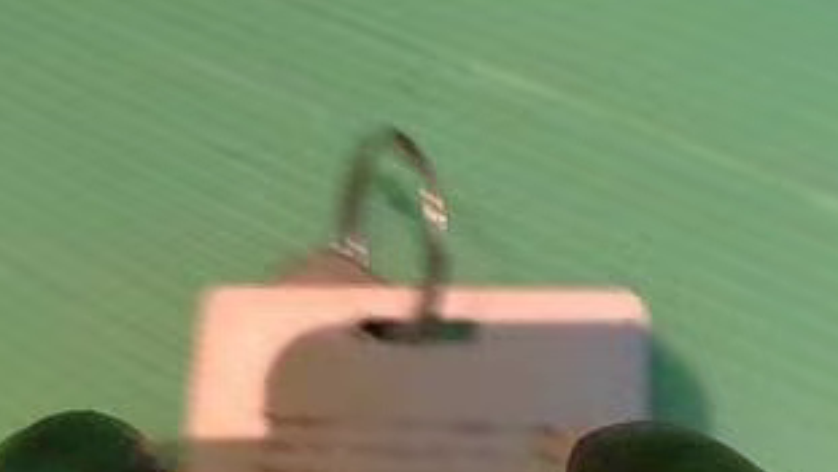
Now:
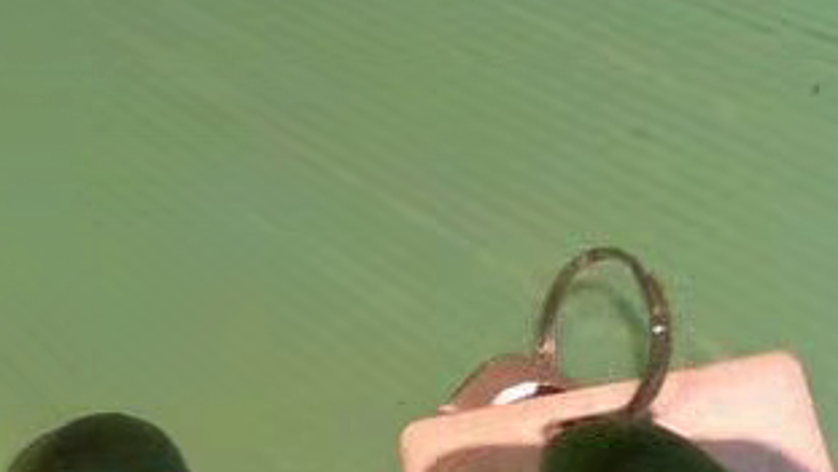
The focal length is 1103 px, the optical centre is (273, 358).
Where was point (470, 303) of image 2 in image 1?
[48, 357]
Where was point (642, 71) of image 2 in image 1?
[219, 93]
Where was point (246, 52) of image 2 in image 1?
out of view
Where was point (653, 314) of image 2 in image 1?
moved
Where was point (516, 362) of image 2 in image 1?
moved
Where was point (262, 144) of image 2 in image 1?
out of view
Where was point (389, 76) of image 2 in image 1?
out of view
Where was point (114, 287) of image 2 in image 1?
out of view
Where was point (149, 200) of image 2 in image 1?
out of view
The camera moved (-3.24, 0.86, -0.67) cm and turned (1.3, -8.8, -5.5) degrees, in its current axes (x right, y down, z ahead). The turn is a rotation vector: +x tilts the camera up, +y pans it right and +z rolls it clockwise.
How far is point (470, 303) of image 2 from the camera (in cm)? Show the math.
Same point in image 1: (48, 357)
Lens distortion: small
Corrected for the turn = (48, 357) rotated by (-1.3, 8.8, 5.5) degrees = (220, 369)
Shift in x = 220 − 470 = -250 px
Pixels from centre = 220 − 273 = -53 px
Depth = (focal length × move right − pixels from centre × move ahead) ÷ shift = (1103 × (-3.24) − (-53) × (-0.67)) ÷ (-250) = (-3573.72 − 35.51) ÷ (-250) = -3609.23 ÷ (-250) = 14.4 cm
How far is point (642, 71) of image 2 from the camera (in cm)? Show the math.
Same point in image 1: (219, 93)
Lens distortion: small
Corrected for the turn = (219, 93) rotated by (-1.3, 8.8, 5.5) degrees = (413, 122)
Shift in x = 413 − 642 = -229 px
Pixels from centre = 413 − 273 = 140 px
Depth = (focal length × move right − pixels from centre × move ahead) ÷ shift = (1103 × (-3.24) − 140 × (-0.67)) ÷ (-229) = (-3573.72 − (-93.8)) ÷ (-229) = -3479.92 ÷ (-229) = 15.2 cm
